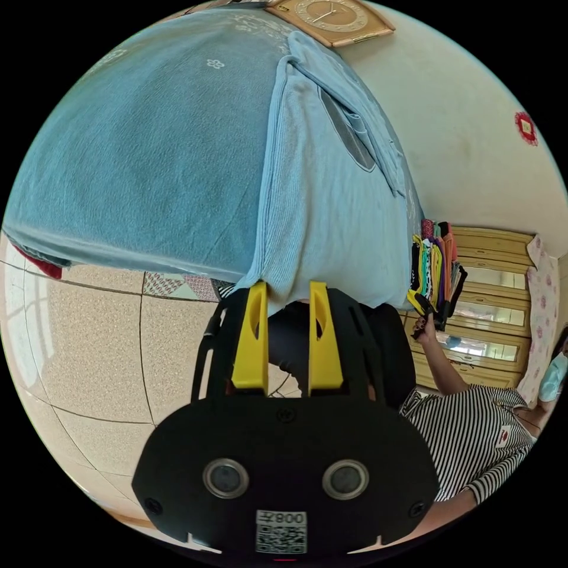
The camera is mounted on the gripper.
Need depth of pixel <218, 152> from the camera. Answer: Approx. 102 mm
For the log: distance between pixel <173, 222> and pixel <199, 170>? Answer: Approx. 45 mm
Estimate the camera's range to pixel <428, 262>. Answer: Approx. 736 mm
